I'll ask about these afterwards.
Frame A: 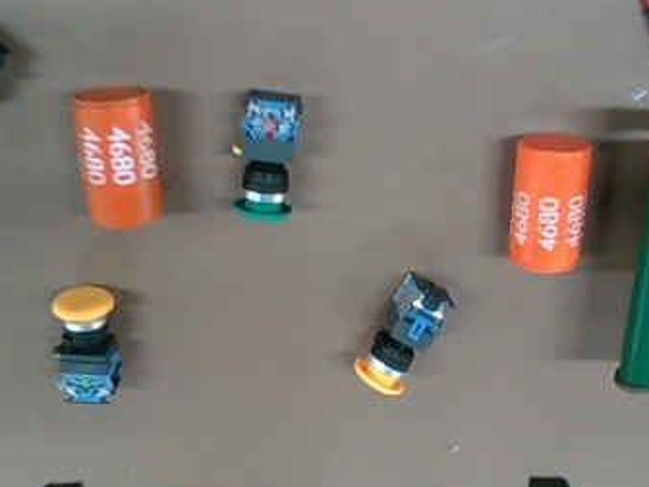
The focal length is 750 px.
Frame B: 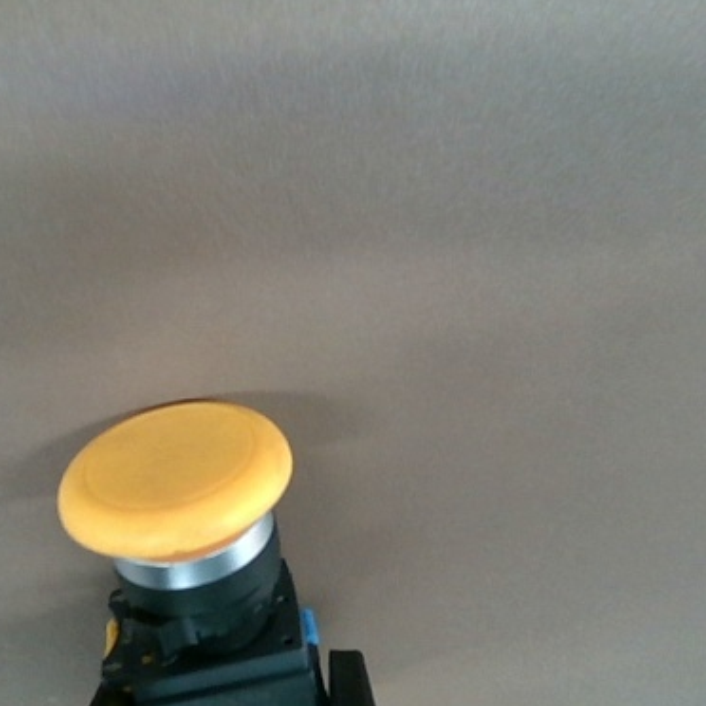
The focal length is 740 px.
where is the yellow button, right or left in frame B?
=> Left.
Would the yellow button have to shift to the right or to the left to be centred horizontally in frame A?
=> Right.
